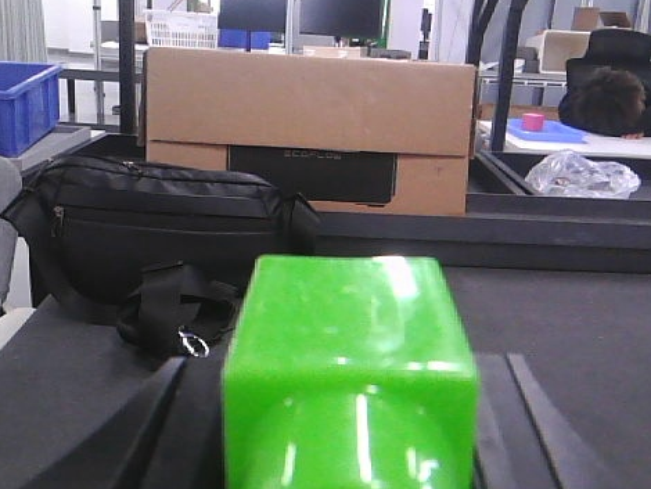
Question: Does the camera see the green block at (349, 377) at a greater distance than the black bag at (157, 230)?
Answer: No

Question: How far away from the viewer does the cardboard box at (309, 128) sit?
Answer: ~92.6 cm

Question: Ranking the surface at (384, 380) and the surface at (141, 191) by distance from the camera, which comes out farther?
Answer: The surface at (141, 191)

Question: distance camera the surface at (380, 283)
Answer: ~10.0 cm

Question: How far into the scene is the surface at (341, 381), counting from the camera?
Answer: ~8.3 cm

Question: Is the surface at (405, 261) located more distant from the camera compared to the surface at (176, 238)?
Answer: No

Question: Straight-line distance, the green block at (349, 377) to the black bag at (157, 230)?
Answer: ~73.2 cm

